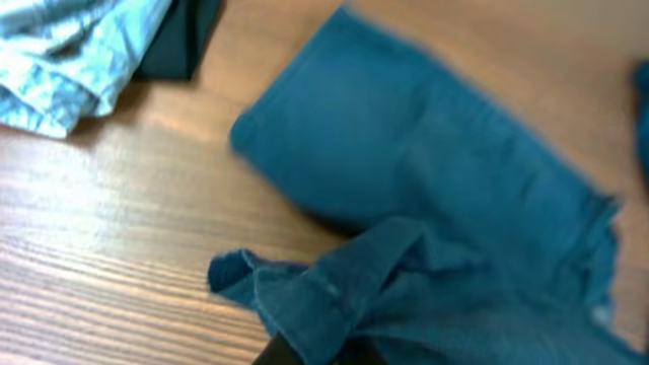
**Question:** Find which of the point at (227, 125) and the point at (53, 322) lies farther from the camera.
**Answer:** The point at (227, 125).

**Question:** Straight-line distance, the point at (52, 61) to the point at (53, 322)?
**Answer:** About 19.6 cm.

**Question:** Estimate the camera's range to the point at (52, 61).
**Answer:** About 24.3 cm.

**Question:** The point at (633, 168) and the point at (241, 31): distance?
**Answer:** About 61.1 cm.

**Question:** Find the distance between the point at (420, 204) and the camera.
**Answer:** About 37.1 cm.

